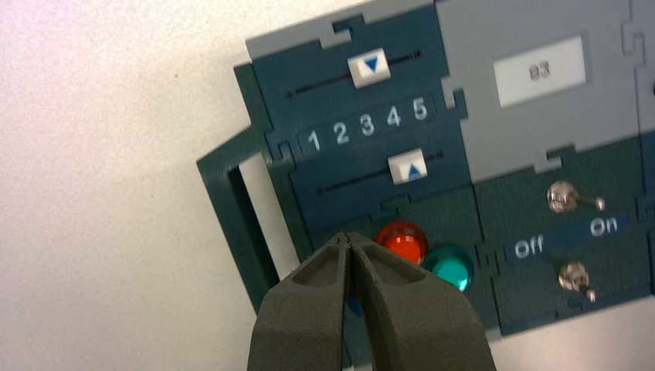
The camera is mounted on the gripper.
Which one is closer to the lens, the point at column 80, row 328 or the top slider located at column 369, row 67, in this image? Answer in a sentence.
It looks like the top slider located at column 369, row 67 is nearer.
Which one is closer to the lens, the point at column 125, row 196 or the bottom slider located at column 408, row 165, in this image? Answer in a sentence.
It looks like the bottom slider located at column 408, row 165 is nearer.
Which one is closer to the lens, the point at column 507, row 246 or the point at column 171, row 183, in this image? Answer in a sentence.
It looks like the point at column 507, row 246 is nearer.
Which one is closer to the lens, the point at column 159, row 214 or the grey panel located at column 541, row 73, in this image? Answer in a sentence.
It looks like the grey panel located at column 541, row 73 is nearer.
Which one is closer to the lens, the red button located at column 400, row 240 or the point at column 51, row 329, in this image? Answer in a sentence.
It looks like the red button located at column 400, row 240 is nearer.
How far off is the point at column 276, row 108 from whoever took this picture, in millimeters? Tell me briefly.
181 mm, roughly.
